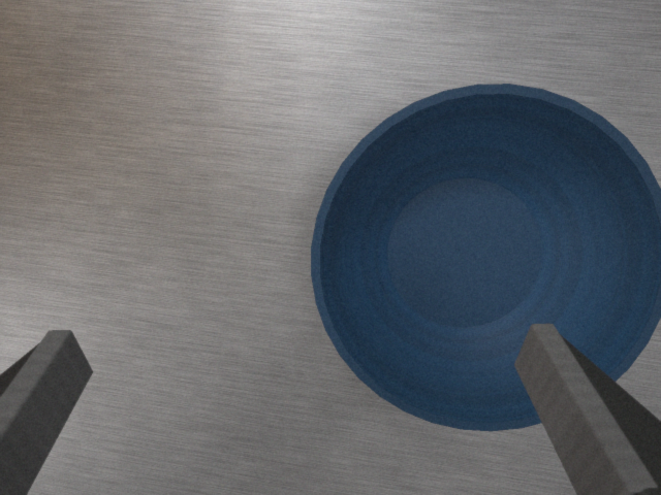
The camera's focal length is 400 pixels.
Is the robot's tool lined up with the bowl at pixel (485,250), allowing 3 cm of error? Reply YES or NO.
NO
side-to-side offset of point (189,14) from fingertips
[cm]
Should be 4.8 cm left.
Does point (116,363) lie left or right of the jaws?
Left.
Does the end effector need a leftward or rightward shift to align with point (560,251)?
Confirmed: right.
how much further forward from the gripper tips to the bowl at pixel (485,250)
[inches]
2.7 in along the approach axis.
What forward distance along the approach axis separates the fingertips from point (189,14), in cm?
About 13.1 cm, forward only.
